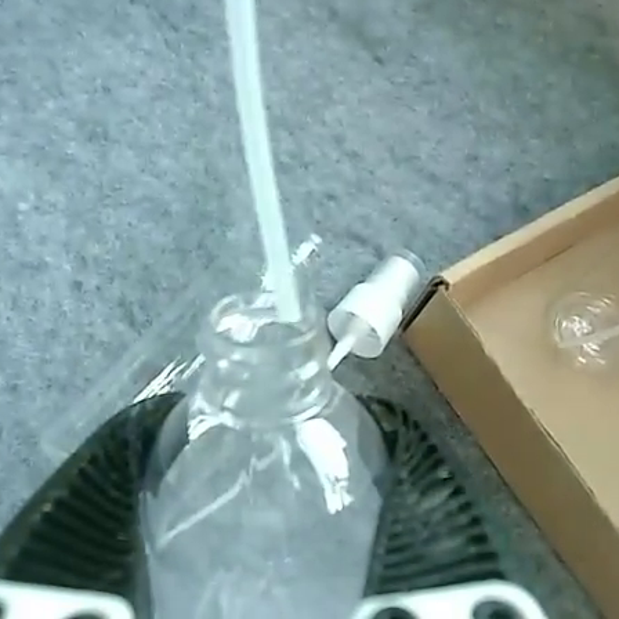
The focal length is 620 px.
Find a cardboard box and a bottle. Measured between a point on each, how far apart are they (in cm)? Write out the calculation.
Cardboard box: at (611, 459), depth ≈ 22.8 cm
Bottle: at (264, 487), depth ≈ 10.4 cm
Gap in the image plane ≈ 12.4 cm
Depth gap = 22.8 − 10.4 = 12.4 cm
Distance = √(gap in the image plane² + depth gap²) = √(12.4² + 12.4²) = 17.5 cm
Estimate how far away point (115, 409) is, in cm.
20.5
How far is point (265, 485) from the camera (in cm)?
10.4
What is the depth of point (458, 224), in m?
0.271
